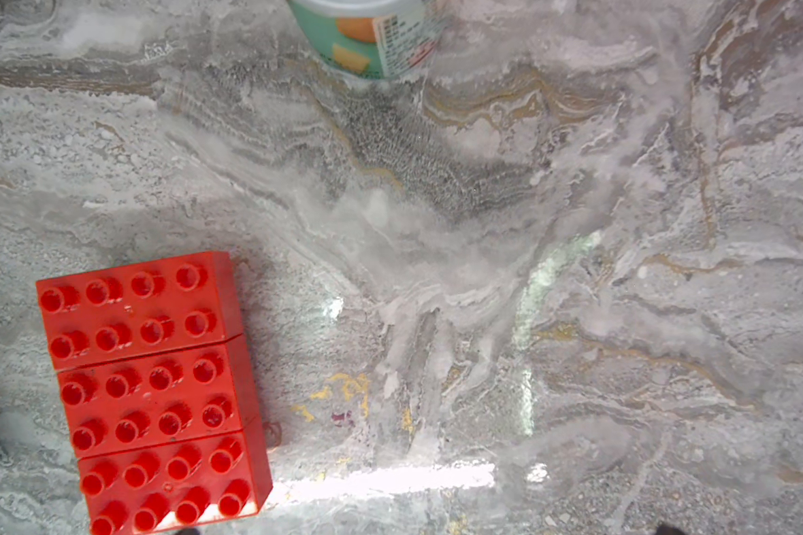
The estimated length of the red slab at pixel (x=175, y=395) is 69 mm.
The vector from the red slab at pixel (x=175, y=395) to the red block at pixel (x=152, y=307) has a length of 32 mm.
